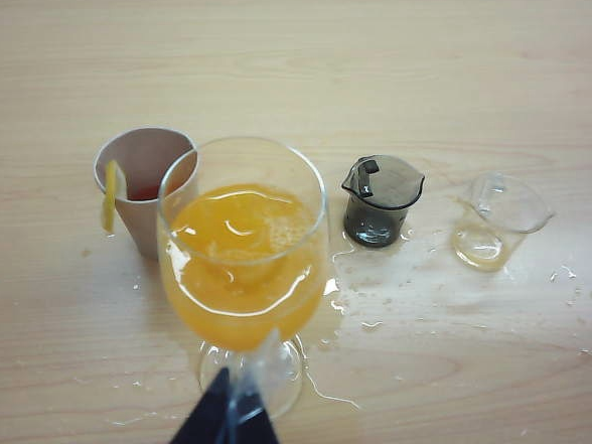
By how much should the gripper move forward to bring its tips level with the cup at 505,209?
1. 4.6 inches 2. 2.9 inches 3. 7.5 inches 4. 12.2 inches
4

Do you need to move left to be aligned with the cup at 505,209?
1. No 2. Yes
1

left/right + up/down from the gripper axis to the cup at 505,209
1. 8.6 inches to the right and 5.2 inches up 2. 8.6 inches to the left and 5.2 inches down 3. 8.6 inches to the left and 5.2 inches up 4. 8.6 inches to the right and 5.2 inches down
4

